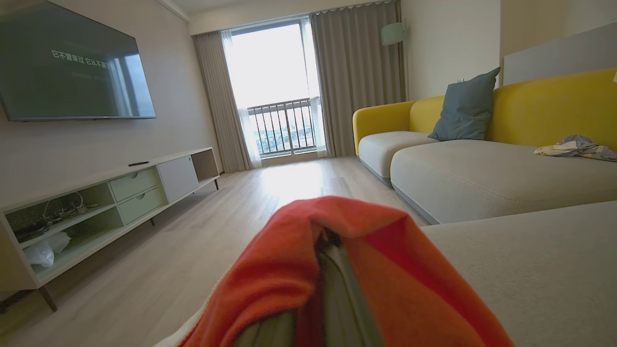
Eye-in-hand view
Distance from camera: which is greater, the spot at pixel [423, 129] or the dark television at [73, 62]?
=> the spot at pixel [423, 129]
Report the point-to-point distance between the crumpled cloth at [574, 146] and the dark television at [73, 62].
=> 2.5 m
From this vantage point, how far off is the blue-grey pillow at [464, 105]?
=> 1.5 m
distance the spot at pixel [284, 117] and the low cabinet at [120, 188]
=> 2.5 m
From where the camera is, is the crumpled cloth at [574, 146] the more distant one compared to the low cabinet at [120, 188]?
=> no
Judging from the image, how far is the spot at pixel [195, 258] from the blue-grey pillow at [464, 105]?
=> 1.8 m
